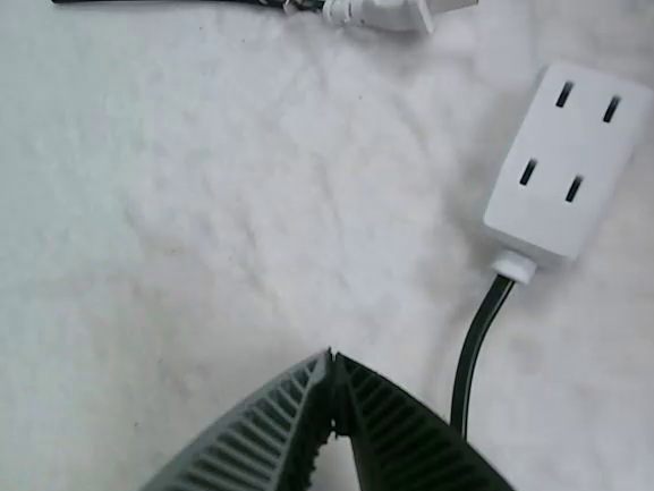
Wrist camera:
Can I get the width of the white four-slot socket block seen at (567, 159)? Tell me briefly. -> Around 2.5 centimeters, I'd say.
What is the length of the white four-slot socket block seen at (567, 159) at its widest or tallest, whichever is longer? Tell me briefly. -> Somewhere around 4.5 centimeters.
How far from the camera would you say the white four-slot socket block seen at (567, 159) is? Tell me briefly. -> Somewhere near 12.0 centimeters.
